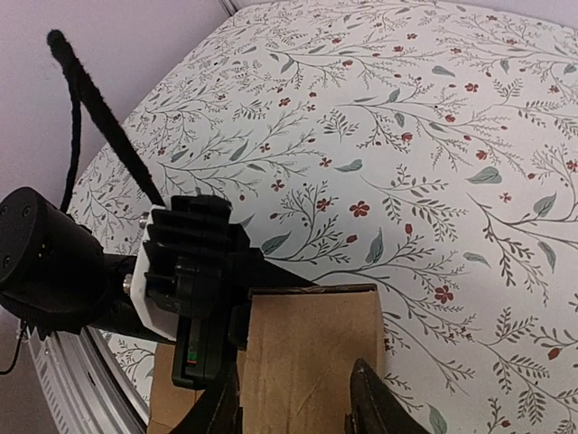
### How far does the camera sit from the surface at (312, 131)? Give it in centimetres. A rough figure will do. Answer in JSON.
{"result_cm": 34}

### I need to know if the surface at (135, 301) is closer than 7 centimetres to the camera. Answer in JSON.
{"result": false}

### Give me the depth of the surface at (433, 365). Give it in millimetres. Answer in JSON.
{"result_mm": 185}

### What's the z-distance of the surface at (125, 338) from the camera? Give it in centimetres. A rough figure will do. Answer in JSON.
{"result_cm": 30}

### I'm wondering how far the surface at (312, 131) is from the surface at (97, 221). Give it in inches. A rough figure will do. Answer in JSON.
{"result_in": 14}

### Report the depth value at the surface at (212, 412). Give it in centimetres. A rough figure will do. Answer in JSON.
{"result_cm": 6}

